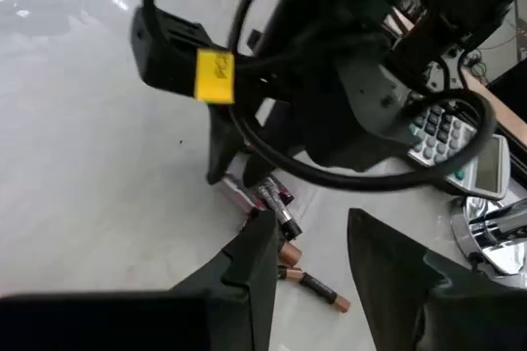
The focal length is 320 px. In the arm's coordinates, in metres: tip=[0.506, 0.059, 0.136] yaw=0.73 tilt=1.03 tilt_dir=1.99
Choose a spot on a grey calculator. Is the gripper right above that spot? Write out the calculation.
Grey calculator: at (480, 180)
Where the gripper would land: (207, 302)
Error right in the picture ≈ 0.276 m
Error up in the picture ≈ 0.148 m
Picture right, in the arm's axes = (cos(yaw), sin(yaw)) = (cos(0.73), sin(0.73)) = (0.745, 0.667)
Picture up, in the arm's axes = (-sin(yaw), cos(yaw)) = (-0.667, 0.745)
Move = error right × picture right + error up × picture up = 0.276 × (0.745, 0.667) + 0.148 × (-0.667, 0.745) = (0.107, 0.294) m
Target = tip + move = (0.506, 0.059) + (0.107, 0.294) = (0.613, 0.353) m
Distance to move = √(0.107² + 0.294²) = 0.313 m
Lined up (within 0.02 m)? 0.313 ≥ 0.02, so no
